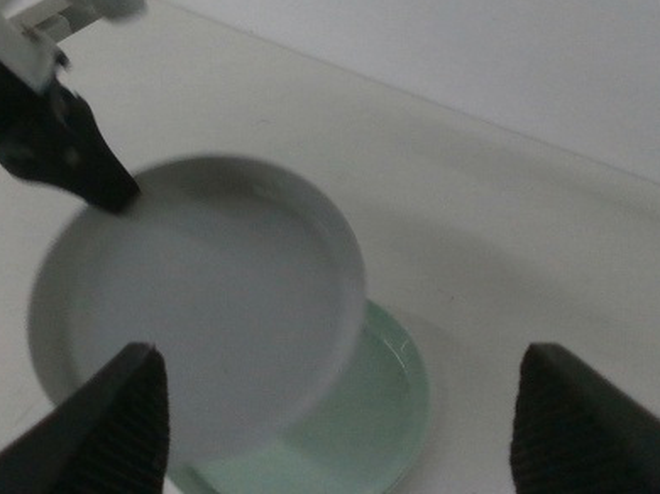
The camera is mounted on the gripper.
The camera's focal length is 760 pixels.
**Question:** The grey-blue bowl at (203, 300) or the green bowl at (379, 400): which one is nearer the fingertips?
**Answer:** the grey-blue bowl

